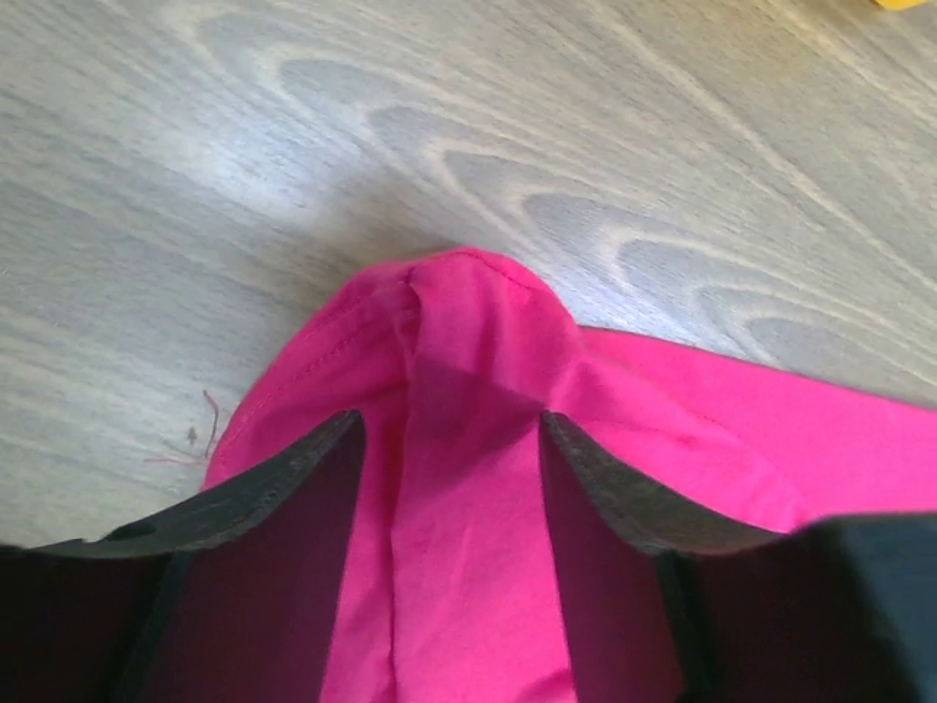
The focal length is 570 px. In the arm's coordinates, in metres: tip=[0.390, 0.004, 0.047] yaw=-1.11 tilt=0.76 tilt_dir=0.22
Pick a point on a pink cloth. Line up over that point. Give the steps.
Pink cloth: pixel (454, 344)
Going straight down, the gripper lands at: (442, 410)
Offset right in the image ~ 0.003 m
Offset up in the image ~ 0.020 m
Image right, in the arm's axes = (cos(yaw), sin(yaw)) = (cos(-1.11), sin(-1.11)) = (0.445, -0.896)
Image up, in the arm's axes = (-sin(yaw), cos(yaw)) = (0.896, 0.445)
Move = offset right * image right + offset up * image up = 0.003 * (0.445, -0.896) + 0.020 * (0.896, 0.445) = (0.019, 0.006) m
Goal = tip + move = (0.390, 0.004) + (0.019, 0.006) = (0.409, 0.010) m
Length of the move = sqrt(0.019**2 + 0.006**2) = 0.01992 m
Lined up to begin with (within 0.02 m)? 0.01992 < 0.02, so yes
